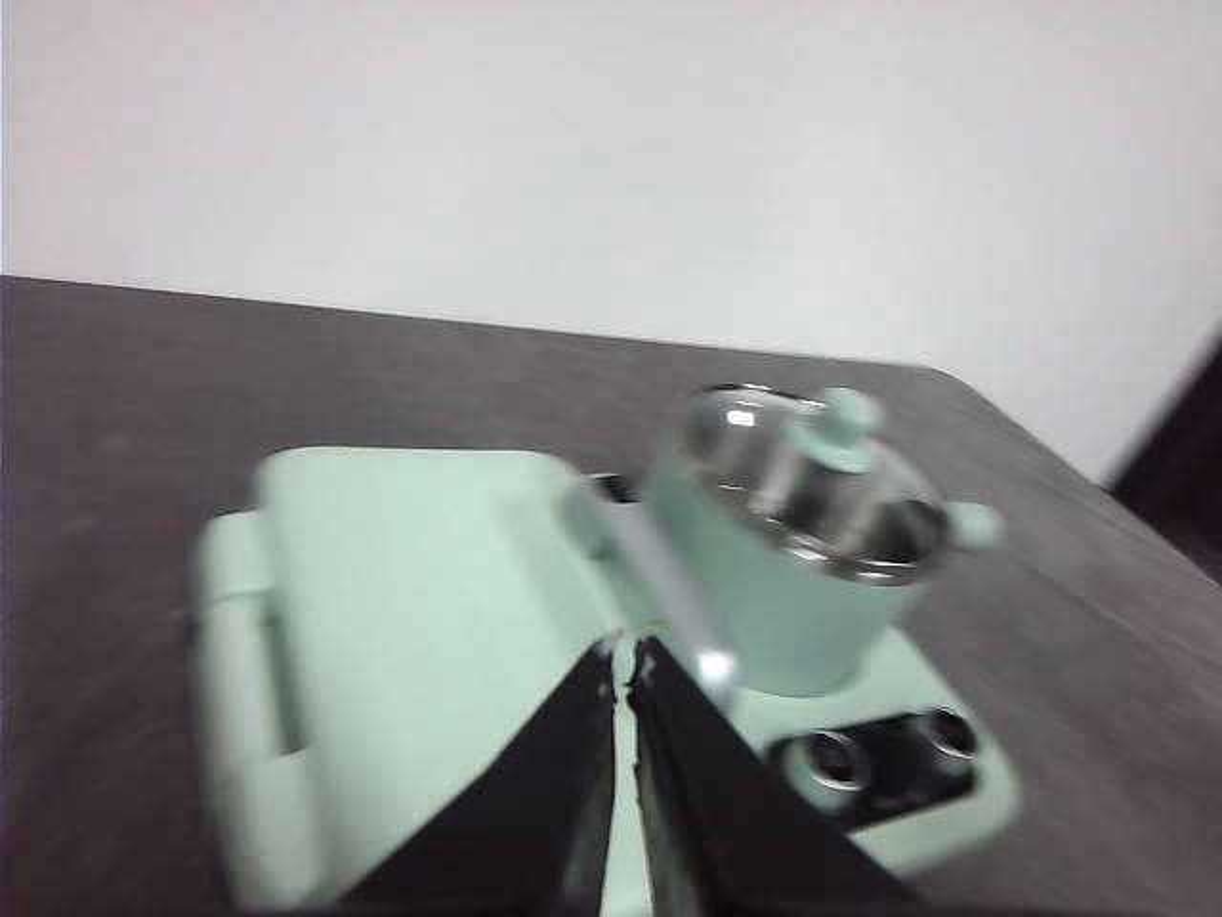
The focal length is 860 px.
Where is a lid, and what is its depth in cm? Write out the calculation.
Location: (799, 467)
Opposite edges: (715, 386), (937, 562)
Apparent span = √((937 - 715)² + (562 - 386)²) = 283 px
Physical span ≈ 15.1 cm
Depth = focal length × physical span / apparent span = 860 × 15.1 / 283 = 45.9 cm
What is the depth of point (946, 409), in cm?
103.8
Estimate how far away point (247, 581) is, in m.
0.35
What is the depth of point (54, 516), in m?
0.45
